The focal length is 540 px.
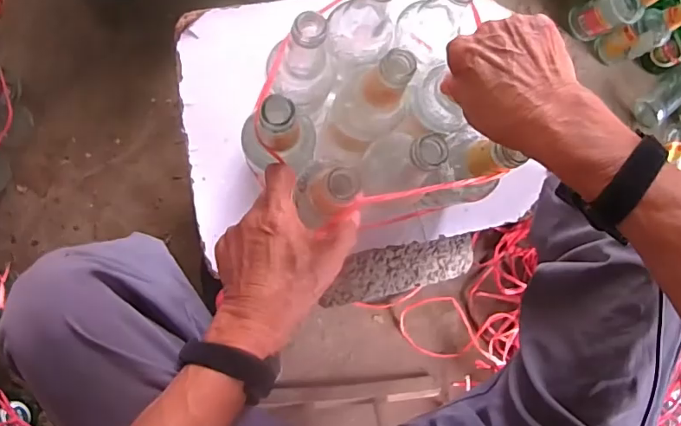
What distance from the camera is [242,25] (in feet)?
2.066

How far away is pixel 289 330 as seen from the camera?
0.393m

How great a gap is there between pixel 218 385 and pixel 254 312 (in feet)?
0.207

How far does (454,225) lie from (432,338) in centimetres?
25.9

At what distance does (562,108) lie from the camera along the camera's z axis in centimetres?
30.6

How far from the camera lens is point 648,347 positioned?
0.389m

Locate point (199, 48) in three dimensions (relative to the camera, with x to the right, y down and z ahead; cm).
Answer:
(-17.6, -20.1, 62.3)

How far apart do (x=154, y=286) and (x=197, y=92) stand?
29.3 cm

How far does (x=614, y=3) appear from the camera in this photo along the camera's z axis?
753 mm

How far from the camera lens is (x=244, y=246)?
410mm

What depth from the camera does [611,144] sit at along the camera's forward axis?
0.294m

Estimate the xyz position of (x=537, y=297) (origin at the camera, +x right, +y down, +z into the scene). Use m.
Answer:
(0.187, 0.083, 0.485)

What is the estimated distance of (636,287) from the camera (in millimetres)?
398

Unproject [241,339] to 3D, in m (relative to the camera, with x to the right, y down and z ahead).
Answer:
(-0.073, 0.093, 0.382)

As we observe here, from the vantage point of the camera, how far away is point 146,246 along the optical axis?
55.4cm
